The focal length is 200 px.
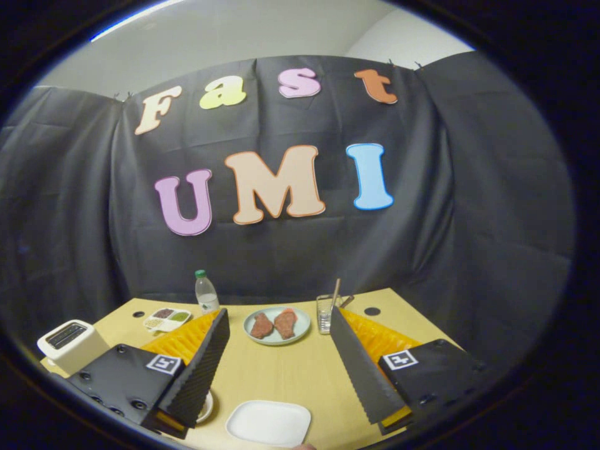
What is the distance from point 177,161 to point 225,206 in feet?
1.141

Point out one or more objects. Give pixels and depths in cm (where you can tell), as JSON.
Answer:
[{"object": "small white dish", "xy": [205, 407]}, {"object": "wooden table", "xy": [277, 371], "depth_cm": 35.6}, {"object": "white toaster", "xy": [71, 342]}, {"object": "white square tray", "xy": [269, 424]}, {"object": "water bottle", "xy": [205, 292]}, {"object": "pale round plate", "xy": [304, 327], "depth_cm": 53.7}]

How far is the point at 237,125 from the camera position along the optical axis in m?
0.742

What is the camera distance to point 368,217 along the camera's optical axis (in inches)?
30.42

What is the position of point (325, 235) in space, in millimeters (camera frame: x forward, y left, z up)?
(781, -97, -45)

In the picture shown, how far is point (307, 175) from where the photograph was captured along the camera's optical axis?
753mm

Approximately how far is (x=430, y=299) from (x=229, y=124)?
1.296 metres

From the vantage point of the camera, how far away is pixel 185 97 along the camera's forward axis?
0.729m

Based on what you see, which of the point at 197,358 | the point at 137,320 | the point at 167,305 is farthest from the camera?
the point at 167,305

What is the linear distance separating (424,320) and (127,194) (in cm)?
138.6

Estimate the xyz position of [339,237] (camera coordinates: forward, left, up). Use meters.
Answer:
(0.783, -0.154, -0.056)

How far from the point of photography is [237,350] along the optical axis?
42.9 cm

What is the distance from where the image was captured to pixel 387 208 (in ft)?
2.509

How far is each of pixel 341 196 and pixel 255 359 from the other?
26.75 inches

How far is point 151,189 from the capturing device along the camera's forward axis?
75.6 cm

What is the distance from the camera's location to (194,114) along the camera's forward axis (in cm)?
73.7

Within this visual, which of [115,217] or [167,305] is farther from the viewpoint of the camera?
[115,217]

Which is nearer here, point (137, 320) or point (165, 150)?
point (137, 320)
